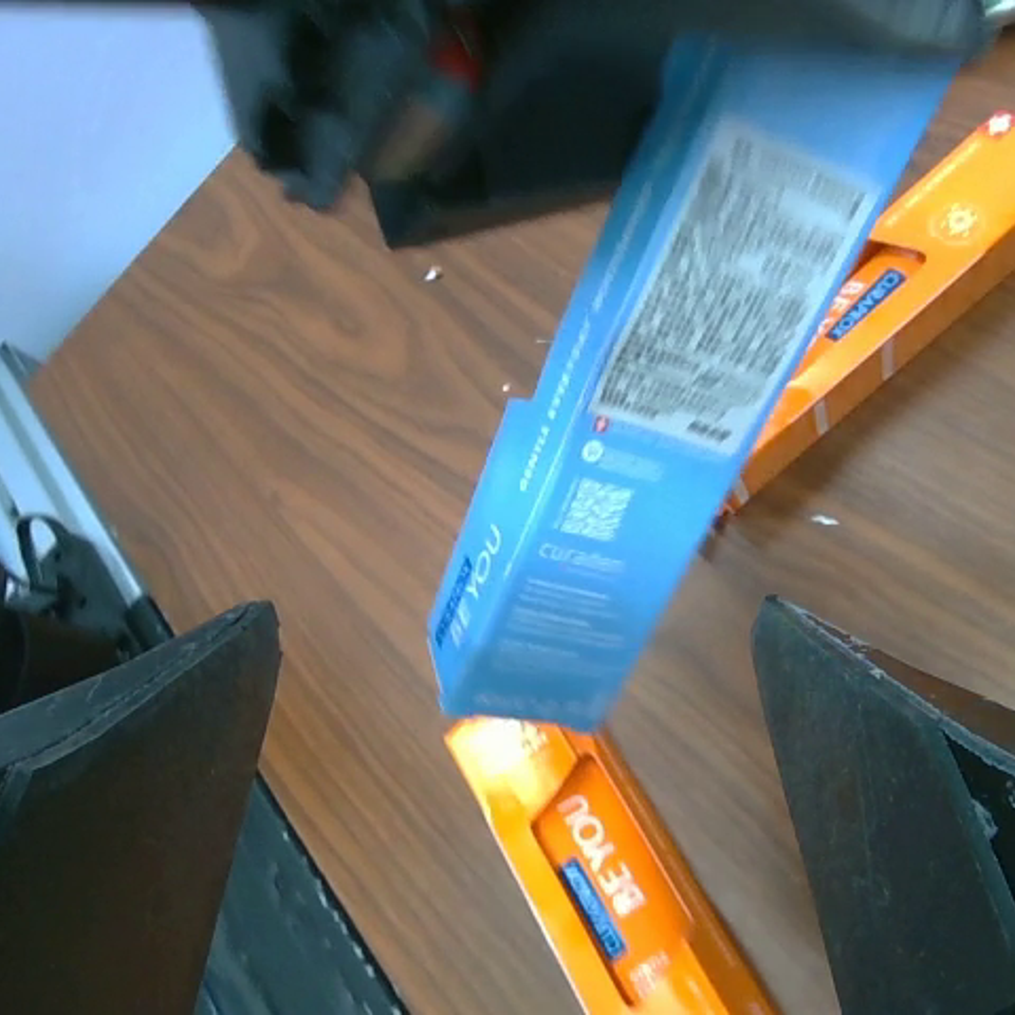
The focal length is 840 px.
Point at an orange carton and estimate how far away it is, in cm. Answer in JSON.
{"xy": [641, 942], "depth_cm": 24.1}
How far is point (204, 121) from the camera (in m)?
0.543
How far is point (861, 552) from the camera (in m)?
0.282
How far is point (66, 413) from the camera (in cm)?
50.8
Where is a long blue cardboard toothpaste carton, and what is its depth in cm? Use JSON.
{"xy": [768, 163], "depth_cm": 13.0}
